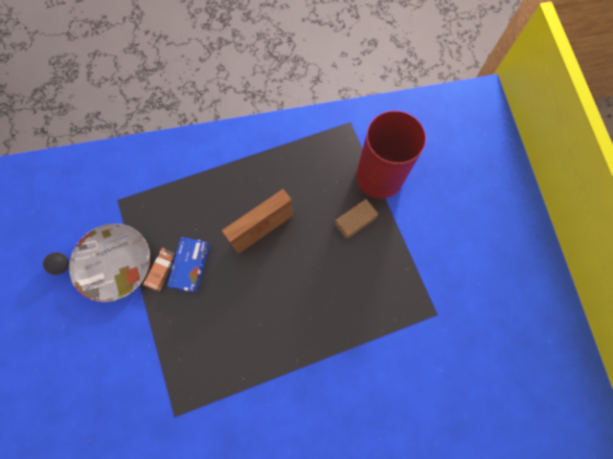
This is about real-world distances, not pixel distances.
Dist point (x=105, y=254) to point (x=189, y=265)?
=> around 16.9 centimetres
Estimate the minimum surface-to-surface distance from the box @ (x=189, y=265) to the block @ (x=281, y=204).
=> around 4.2 centimetres
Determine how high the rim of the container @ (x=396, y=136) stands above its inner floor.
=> around 16.0 centimetres
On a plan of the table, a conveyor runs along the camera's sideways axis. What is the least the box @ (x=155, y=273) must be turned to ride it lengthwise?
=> around 68°
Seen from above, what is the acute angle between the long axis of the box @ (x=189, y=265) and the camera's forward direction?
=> around 11°
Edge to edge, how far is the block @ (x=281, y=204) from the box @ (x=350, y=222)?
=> around 8.3 centimetres
